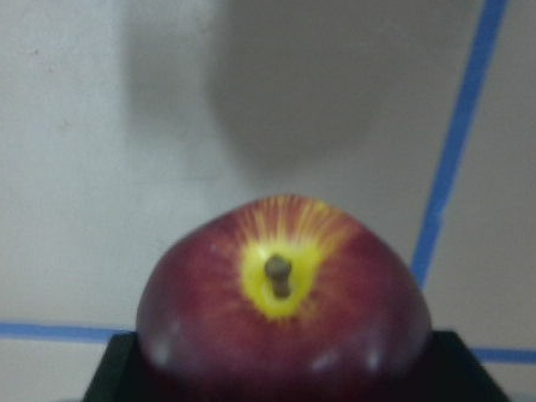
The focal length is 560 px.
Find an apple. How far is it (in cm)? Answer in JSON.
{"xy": [284, 327], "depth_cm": 12.7}
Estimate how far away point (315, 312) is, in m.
0.129
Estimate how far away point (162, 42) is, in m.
0.227
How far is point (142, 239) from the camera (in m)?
0.262
